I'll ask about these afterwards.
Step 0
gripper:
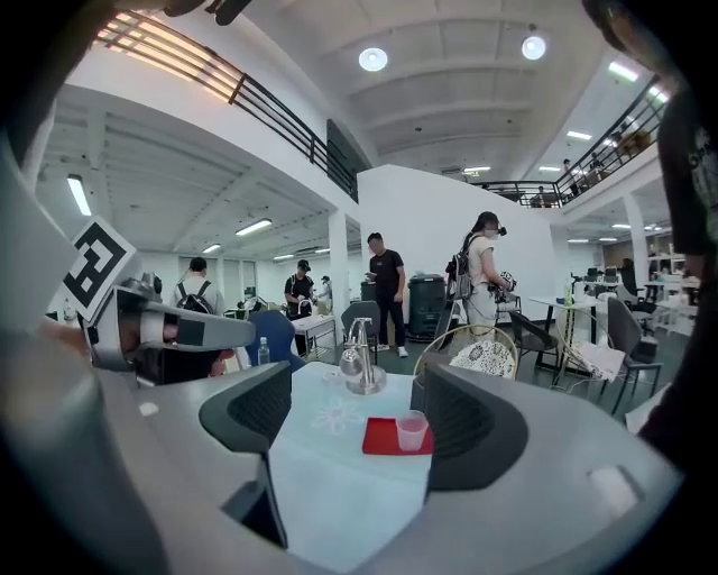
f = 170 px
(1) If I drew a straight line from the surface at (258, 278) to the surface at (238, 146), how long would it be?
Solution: 4.8 m
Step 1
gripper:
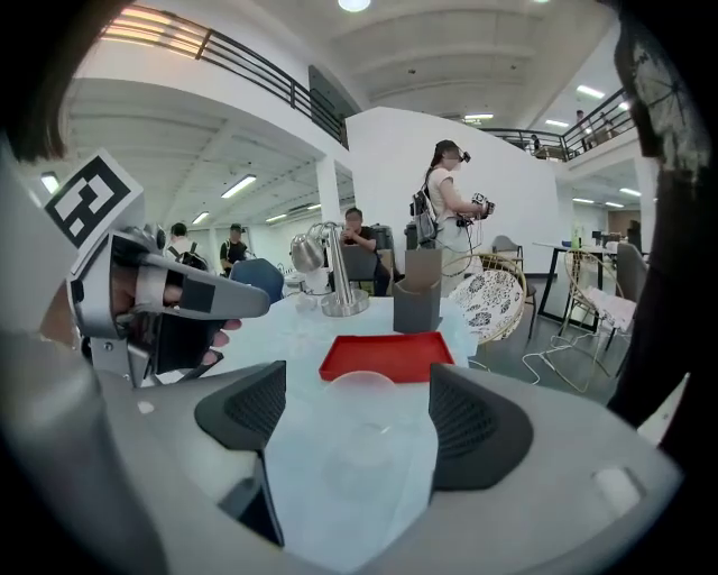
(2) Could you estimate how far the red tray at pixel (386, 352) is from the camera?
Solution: 0.3 m
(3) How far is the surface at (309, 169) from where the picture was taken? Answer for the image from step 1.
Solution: 3.0 m
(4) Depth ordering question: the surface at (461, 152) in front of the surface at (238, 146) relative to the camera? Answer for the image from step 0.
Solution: no
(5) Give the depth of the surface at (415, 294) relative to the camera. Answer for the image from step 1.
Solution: 0.3 m
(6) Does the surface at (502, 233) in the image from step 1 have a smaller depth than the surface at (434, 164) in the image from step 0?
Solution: yes
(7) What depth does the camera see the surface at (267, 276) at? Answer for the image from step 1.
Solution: 1.2 m
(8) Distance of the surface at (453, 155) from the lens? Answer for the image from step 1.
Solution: 1.0 m
